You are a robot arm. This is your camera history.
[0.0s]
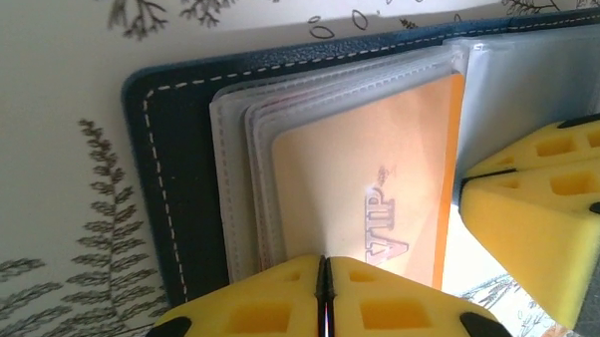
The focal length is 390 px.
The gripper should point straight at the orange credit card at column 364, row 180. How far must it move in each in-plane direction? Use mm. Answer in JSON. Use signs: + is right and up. {"right_mm": 9, "up_mm": 20}
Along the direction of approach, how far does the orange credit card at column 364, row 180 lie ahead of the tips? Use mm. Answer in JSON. {"result_mm": 10}
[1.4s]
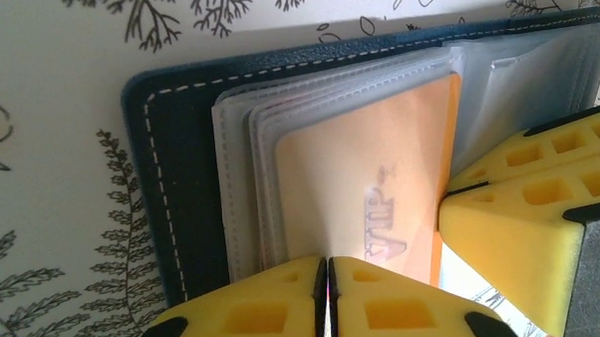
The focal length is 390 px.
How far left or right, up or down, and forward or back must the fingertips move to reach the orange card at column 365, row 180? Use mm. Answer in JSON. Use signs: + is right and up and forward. {"right_mm": 10, "up_mm": 20, "forward_mm": 10}
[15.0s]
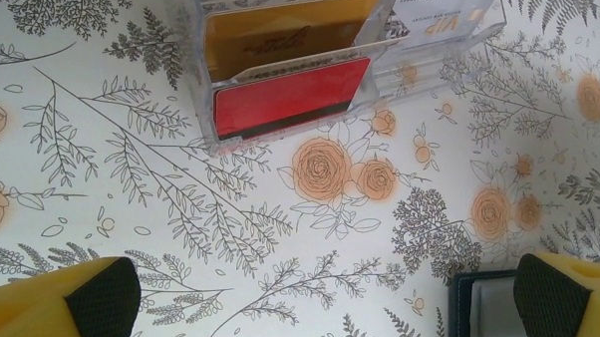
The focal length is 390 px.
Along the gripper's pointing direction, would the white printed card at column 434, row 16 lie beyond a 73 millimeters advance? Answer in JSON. {"result": true}
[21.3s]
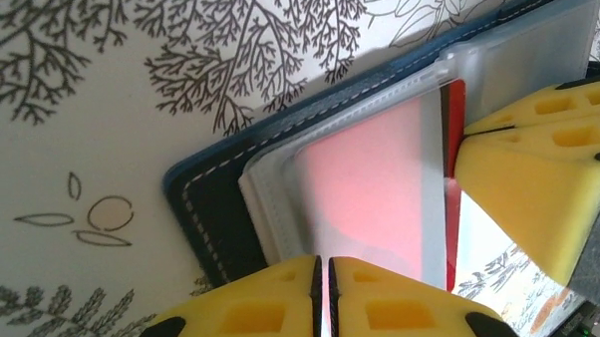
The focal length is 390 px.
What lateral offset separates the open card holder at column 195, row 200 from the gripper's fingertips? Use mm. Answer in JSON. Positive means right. {"right_mm": -26}
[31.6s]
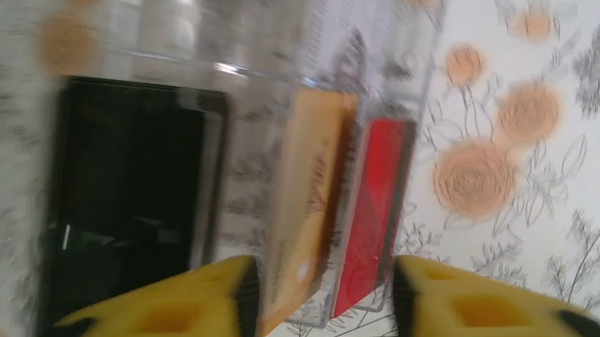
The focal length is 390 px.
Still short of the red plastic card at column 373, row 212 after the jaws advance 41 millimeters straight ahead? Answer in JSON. {"result": true}
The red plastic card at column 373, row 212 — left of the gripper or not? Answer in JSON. {"result": false}
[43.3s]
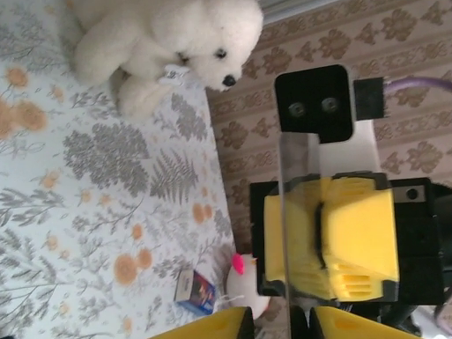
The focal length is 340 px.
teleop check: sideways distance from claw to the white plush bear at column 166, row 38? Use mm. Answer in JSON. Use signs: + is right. {"right_mm": -127}
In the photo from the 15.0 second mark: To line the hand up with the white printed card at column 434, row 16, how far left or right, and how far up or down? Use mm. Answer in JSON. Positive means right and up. {"right_mm": 66, "up_mm": 33}
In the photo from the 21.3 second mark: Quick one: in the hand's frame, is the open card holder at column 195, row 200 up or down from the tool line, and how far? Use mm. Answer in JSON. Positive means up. {"up_mm": 26}
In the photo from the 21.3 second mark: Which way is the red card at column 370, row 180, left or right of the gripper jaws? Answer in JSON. {"result": "right"}
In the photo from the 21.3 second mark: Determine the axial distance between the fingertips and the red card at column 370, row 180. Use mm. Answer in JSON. {"result_mm": 17}
